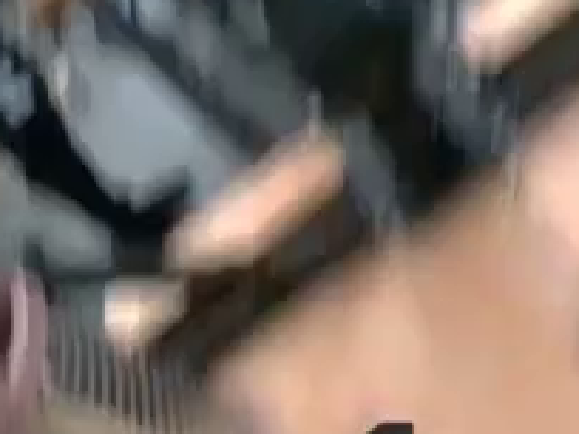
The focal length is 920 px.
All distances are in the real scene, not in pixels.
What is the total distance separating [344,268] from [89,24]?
1.307m

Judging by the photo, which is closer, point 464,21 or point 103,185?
point 464,21

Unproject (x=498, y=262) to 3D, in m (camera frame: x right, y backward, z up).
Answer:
(0.141, -0.609, -0.030)

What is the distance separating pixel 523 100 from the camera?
26.62 inches

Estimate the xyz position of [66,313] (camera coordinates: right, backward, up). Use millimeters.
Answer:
(-128, -578, -58)

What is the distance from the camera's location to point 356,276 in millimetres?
702

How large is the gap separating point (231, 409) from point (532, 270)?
0.745ft

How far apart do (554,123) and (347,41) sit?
168 mm

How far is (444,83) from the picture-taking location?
660 mm

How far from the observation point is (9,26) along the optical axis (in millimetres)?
1967

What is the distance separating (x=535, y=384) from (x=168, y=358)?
0.336 m

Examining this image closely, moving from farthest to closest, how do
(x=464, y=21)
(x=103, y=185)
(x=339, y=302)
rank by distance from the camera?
(x=103, y=185) > (x=464, y=21) > (x=339, y=302)

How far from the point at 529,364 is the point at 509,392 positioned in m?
0.021

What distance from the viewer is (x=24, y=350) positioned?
1.720ft

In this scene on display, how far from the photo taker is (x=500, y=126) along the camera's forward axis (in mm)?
669

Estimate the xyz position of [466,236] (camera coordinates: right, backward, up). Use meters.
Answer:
(0.126, -0.646, -0.014)

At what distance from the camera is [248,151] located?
2.098 meters

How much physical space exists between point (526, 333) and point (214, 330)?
0.283m

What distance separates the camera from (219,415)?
626 mm

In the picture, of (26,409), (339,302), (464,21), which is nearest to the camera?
(26,409)

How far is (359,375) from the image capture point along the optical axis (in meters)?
0.630

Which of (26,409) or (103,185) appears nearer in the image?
(26,409)
